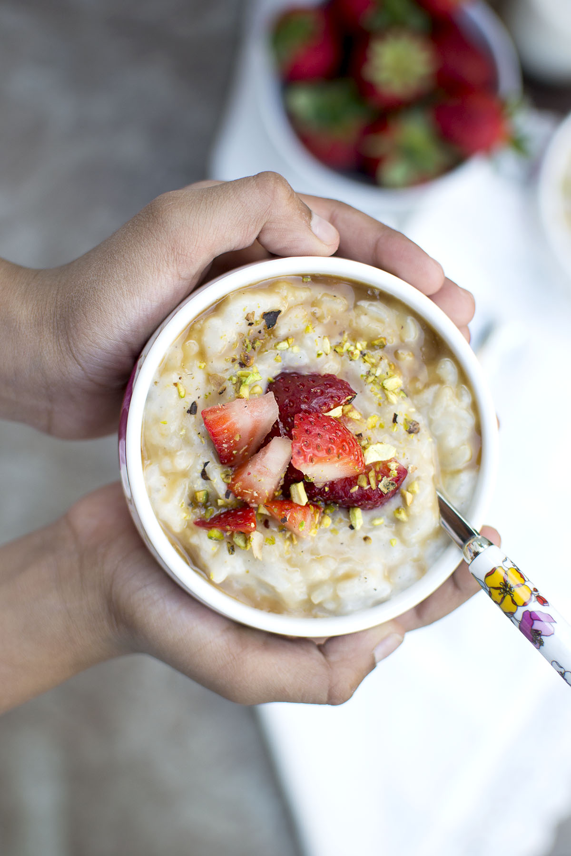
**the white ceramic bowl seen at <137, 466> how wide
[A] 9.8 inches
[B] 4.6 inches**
B

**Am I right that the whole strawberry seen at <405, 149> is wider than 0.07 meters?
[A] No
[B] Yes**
A

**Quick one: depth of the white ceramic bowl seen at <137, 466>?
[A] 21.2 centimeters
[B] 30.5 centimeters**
B

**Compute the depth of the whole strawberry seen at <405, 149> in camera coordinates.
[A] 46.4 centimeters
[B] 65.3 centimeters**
A

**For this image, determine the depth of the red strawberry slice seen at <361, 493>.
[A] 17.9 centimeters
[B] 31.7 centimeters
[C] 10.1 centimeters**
B

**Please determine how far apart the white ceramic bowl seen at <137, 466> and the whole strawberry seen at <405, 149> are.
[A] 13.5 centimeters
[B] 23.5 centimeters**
B

